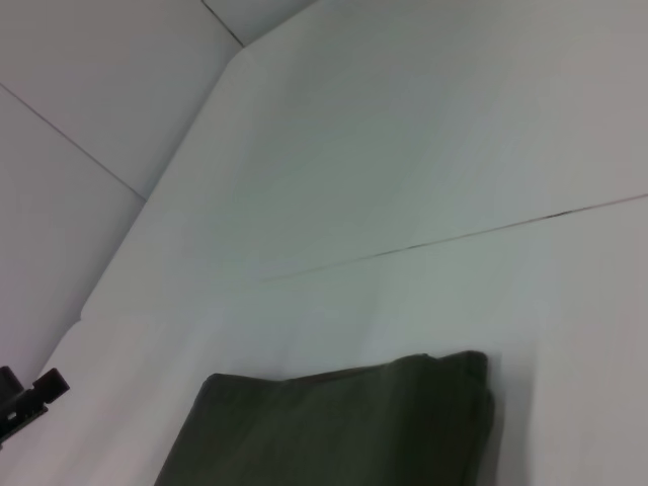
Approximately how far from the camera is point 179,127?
109.1 centimetres

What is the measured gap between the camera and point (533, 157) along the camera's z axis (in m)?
0.443

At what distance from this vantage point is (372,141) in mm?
616

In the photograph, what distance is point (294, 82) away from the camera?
0.875 meters

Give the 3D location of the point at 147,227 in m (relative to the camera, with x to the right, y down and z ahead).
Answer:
(-0.274, -0.027, 0.924)

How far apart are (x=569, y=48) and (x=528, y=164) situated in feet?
0.399

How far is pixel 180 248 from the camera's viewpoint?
30.94 inches

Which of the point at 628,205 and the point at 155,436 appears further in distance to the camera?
the point at 155,436

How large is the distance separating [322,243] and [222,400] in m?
0.162

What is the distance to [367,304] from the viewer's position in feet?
1.521

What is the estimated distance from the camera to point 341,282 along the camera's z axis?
1.646ft

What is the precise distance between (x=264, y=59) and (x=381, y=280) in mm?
678

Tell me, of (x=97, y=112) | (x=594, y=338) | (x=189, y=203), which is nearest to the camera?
(x=594, y=338)

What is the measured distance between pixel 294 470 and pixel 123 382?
0.323 meters

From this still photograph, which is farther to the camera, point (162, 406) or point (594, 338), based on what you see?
point (162, 406)

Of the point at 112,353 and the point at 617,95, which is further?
the point at 112,353

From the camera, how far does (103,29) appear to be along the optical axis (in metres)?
0.994

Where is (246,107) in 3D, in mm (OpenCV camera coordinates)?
(-129, -213, 950)

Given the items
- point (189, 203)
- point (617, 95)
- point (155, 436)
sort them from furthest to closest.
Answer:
point (189, 203) > point (155, 436) > point (617, 95)

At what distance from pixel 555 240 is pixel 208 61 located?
0.907 m

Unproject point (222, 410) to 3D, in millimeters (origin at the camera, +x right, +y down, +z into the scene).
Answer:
(-86, 132, 494)

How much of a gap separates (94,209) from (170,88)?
0.863 feet

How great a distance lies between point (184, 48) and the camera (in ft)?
3.621
